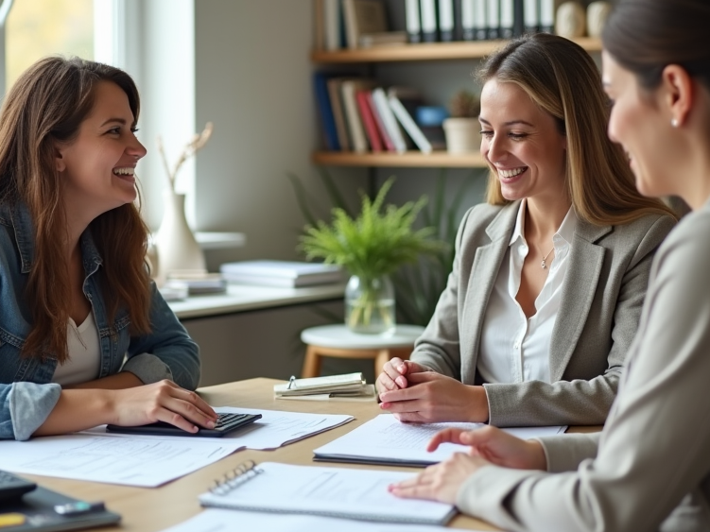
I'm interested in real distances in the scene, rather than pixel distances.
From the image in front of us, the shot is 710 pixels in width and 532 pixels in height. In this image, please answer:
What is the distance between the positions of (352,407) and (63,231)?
61 centimetres

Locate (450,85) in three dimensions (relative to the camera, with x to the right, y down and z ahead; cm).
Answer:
(36, -68, 435)

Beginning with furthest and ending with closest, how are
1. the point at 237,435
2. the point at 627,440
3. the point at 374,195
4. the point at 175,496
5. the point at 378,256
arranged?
the point at 374,195 > the point at 378,256 > the point at 237,435 > the point at 175,496 > the point at 627,440

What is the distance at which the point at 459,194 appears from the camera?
14.2 ft

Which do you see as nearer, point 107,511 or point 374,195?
point 107,511

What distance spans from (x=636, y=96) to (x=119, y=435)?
3.06ft

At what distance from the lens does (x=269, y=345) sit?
3723 mm

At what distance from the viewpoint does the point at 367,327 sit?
3.48 m

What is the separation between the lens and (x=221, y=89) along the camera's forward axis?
3919 millimetres

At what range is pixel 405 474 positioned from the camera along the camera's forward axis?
1519 millimetres

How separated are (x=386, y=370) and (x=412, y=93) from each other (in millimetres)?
2494

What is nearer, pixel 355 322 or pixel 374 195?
pixel 355 322

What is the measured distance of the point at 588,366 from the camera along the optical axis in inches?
79.4

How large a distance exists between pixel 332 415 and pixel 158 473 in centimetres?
45

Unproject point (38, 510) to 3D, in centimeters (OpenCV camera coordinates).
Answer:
(-37, 28, 133)

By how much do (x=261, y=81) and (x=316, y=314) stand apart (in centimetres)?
85

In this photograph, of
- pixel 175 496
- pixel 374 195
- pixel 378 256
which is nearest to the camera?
pixel 175 496

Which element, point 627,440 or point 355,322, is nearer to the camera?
point 627,440

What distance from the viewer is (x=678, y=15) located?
1252mm

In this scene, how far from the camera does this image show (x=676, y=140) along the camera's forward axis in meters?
1.31

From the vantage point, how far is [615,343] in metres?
2.00

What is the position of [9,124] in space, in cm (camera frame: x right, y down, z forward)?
(-64, -26, 210)

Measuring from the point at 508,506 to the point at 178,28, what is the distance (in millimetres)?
2853
